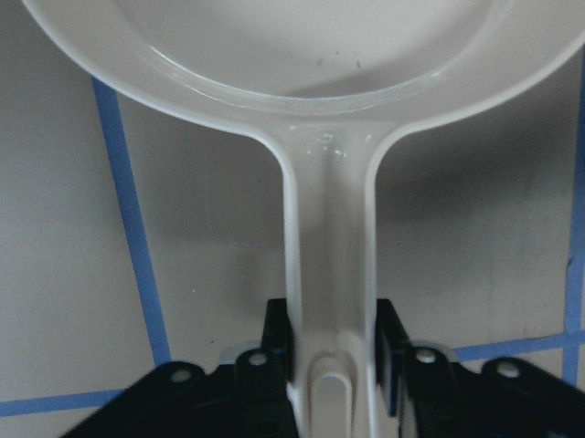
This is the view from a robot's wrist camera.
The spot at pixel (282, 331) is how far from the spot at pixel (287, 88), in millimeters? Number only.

118

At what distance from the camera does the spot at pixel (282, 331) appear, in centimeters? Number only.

13.9

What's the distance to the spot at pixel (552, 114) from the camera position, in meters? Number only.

0.216

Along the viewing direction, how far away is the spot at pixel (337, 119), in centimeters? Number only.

16.3

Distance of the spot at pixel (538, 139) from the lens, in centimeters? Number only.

21.9

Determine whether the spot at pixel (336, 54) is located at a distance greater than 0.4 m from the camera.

Nope

